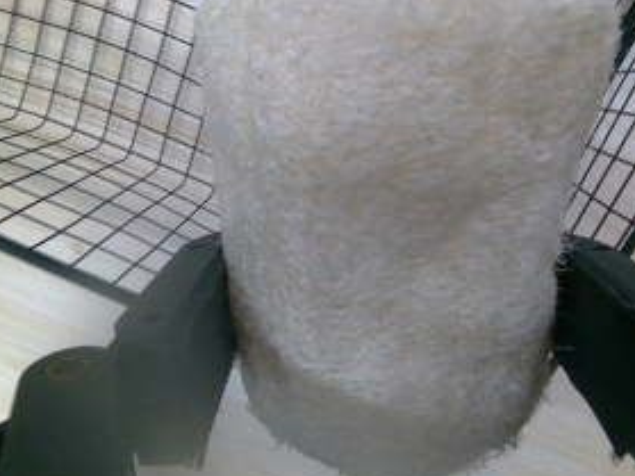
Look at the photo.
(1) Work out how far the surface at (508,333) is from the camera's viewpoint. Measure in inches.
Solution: 2.9 in
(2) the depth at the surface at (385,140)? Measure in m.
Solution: 0.058 m
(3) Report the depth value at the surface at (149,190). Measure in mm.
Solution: 223 mm
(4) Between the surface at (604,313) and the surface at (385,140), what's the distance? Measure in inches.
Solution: 1.9 in
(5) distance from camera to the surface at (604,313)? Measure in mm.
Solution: 76 mm
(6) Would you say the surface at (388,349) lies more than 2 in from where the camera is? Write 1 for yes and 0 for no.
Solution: 1
